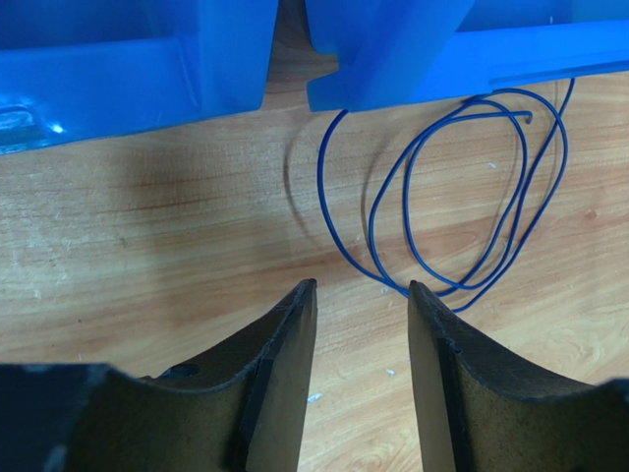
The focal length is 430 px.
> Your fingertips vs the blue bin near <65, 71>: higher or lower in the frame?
lower
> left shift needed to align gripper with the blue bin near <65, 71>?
yes
